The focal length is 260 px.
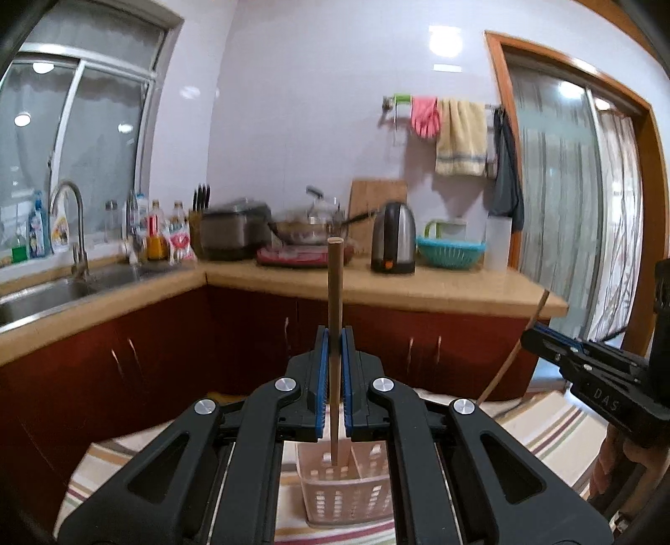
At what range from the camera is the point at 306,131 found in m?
1.190

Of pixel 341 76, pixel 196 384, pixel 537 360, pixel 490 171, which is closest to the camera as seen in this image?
pixel 537 360

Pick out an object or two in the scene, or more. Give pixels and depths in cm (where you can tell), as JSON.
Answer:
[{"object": "pink slotted utensil basket", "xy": [348, 491], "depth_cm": 18.0}, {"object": "kettle", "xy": [394, 239], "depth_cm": 75.4}, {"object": "counter", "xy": [419, 289], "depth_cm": 64.8}, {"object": "wooden chopstick", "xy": [335, 294]}]

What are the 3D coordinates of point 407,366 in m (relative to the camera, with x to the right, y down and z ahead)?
(0.197, 0.262, 0.654)

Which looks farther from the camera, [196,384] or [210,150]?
[210,150]

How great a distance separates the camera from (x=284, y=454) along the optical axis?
34.6 cm

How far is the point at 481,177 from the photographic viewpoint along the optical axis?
3.233ft

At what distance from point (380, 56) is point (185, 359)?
160.9 centimetres

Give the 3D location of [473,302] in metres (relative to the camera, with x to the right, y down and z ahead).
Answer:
(0.337, 0.076, 0.564)

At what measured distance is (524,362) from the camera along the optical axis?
21.96 inches

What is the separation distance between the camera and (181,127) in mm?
1143

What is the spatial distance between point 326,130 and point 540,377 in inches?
77.03

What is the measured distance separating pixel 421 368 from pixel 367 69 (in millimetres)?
1358

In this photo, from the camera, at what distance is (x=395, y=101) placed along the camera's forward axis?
0.970m

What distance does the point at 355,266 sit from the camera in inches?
36.57

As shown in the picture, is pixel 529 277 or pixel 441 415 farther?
pixel 529 277

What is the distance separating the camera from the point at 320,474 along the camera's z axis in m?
0.235

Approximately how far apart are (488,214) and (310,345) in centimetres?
94.0
